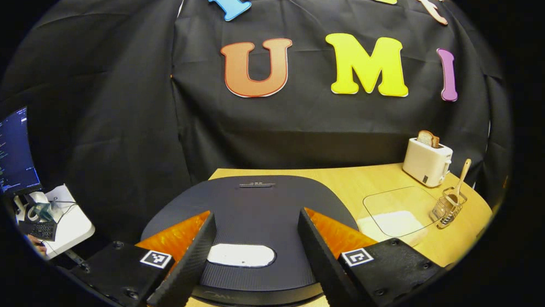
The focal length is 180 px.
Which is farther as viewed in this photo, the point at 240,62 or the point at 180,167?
the point at 180,167

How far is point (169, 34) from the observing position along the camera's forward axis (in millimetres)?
571

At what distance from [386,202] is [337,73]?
1.777ft

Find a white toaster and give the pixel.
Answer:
(427,161)

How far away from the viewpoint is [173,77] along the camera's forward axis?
662 mm

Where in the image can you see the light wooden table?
(343, 184)

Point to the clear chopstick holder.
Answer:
(447, 208)

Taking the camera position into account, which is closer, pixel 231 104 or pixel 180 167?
pixel 231 104

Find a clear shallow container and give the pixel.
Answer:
[395,210]

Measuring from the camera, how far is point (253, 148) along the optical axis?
0.74 m

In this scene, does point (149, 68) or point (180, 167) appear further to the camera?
point (180, 167)

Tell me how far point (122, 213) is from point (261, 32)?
118.5 cm

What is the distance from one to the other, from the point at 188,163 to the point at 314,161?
0.61 m

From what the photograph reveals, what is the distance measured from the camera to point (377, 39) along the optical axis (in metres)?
0.45

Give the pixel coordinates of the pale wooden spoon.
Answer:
(463, 174)

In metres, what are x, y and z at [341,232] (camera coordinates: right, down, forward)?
(0.049, 0.063, 0.104)

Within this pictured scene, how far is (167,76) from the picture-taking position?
64.9 cm

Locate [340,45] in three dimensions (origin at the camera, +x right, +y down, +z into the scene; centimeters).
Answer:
(27.5, -46.7, 51.5)

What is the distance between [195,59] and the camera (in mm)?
630

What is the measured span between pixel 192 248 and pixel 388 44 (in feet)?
2.76

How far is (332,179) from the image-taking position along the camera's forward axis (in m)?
0.64

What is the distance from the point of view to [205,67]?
64.3 cm
